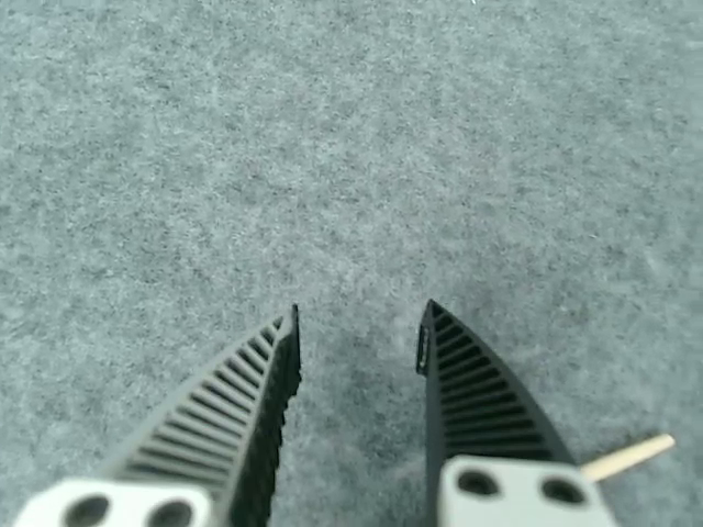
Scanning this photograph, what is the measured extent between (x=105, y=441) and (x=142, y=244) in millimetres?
63

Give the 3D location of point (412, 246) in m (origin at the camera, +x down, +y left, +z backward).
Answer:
(-0.004, -0.026, -0.182)

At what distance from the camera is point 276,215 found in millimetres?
178

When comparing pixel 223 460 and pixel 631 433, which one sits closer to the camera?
pixel 223 460

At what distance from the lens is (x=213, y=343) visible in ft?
0.53

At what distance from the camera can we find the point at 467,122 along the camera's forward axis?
205 millimetres

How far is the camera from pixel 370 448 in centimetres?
15.9

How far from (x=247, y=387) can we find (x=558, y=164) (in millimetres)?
160

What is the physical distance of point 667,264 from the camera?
7.44 inches

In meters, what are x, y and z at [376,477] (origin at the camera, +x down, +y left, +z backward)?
(0.069, -0.011, -0.157)

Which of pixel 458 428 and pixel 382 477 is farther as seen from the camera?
pixel 382 477

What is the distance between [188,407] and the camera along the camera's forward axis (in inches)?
3.66

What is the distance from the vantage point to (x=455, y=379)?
0.10 metres

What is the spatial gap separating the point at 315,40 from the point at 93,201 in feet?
0.35

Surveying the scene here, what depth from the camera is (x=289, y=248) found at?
0.572 feet

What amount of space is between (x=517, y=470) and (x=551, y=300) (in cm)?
11.9

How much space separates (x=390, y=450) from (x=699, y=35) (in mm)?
240

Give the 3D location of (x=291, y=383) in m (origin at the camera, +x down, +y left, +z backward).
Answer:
(0.031, 0.012, -0.123)

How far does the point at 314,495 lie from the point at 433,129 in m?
0.14

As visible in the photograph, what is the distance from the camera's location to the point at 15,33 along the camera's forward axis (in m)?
0.19

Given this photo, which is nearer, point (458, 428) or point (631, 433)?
point (458, 428)
